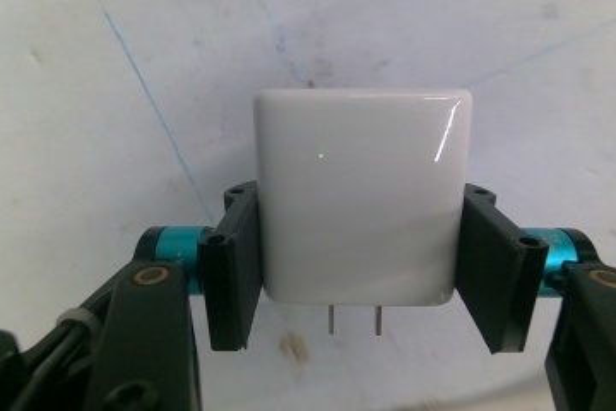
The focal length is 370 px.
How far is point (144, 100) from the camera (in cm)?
14.0
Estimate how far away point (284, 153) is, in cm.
8.5
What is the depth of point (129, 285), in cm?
6.8
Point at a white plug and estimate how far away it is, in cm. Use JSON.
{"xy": [363, 149], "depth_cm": 8.4}
